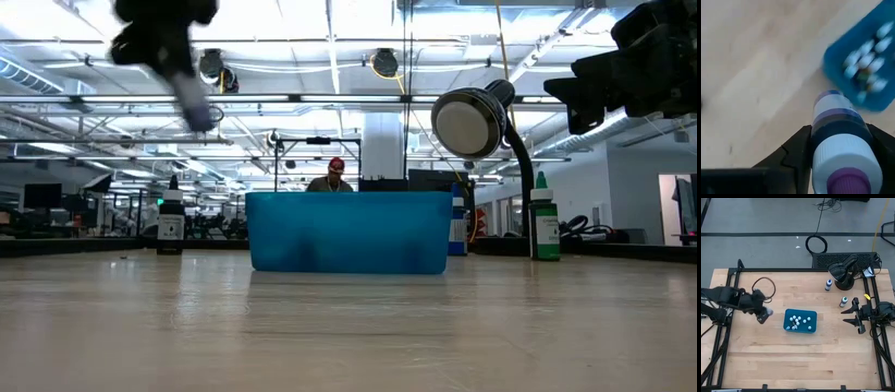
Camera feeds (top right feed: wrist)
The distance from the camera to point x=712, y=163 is 289 millimetres.
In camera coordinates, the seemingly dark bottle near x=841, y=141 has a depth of 73 millimetres.
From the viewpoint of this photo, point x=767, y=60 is 328 millimetres away.
